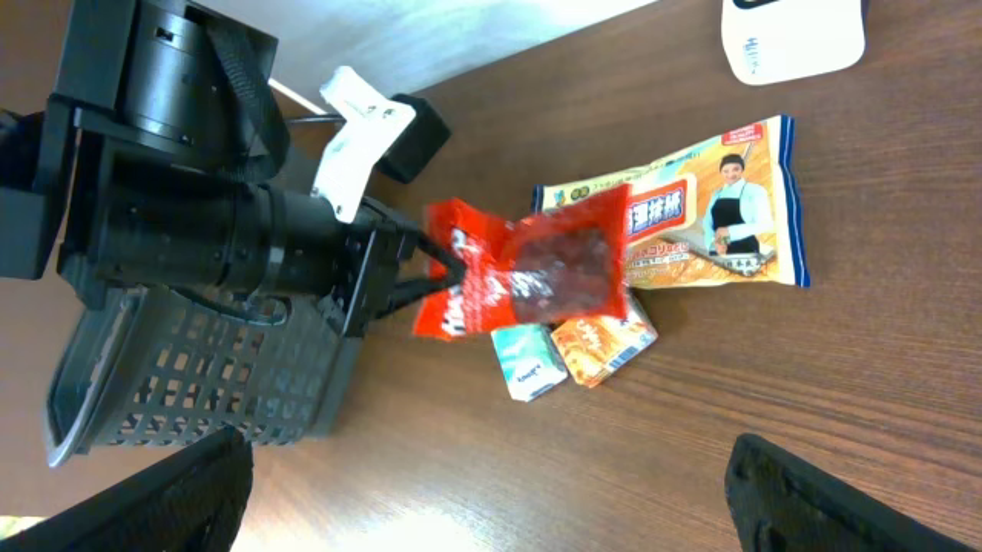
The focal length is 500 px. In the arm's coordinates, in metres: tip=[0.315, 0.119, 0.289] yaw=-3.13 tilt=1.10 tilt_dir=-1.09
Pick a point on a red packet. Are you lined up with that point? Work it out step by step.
Red packet: pixel (528, 276)
Going straight down, the gripper lands at: (818, 515)
Gap right in the picture ≈ -0.101 m
Gap up in the picture ≈ 0.136 m
Picture right, in the arm's axes = (cos(yaw), sin(yaw)) = (cos(-3.13), sin(-3.13)) = (-1.000, -0.012)
Picture up, in the arm's axes = (-sin(yaw), cos(yaw)) = (0.012, -1.000)
Move = gap right · picture right + gap up · picture up = -0.101 · (-1.000, -0.012) + 0.136 · (0.012, -1.000) = (0.103, -0.135) m
New position = tip + move = (0.315, 0.119) + (0.103, -0.135) = (0.418, -0.016) m
Length of the move = √(0.103² + (-0.135)²) = 0.170 m
Lined up (within 0.02 m)? 0.170 ≥ 0.02, so no
